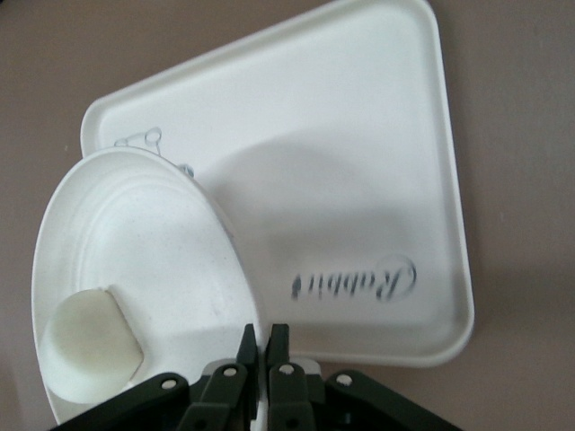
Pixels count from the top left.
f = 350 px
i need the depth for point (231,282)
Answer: 0.177 m
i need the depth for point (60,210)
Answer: 0.212 m
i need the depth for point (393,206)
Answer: 0.210 m
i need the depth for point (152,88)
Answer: 0.286 m
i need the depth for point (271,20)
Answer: 0.238 m
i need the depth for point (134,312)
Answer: 0.212 m
